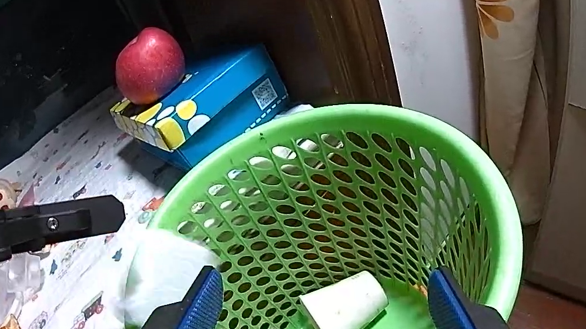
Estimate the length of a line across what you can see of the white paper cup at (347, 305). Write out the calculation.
Real size ≈ 8.5 cm
Edge pixels: (314, 328), (379, 285)
Size in the image = √((379 − 314)² + (328 − 285)²) = 78 px
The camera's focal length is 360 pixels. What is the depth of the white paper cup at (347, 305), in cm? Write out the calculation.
Depth = focal length × real size ÷ size in the image = 360 × 8.5 ÷ 78 = 39.2 cm
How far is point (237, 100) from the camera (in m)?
0.385
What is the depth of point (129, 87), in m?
0.357
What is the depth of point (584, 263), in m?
0.559
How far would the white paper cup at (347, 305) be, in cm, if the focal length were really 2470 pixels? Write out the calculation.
Depth = focal length × real size ÷ size in the image = 2470 × 8.5 ÷ 78 = 269.2 cm
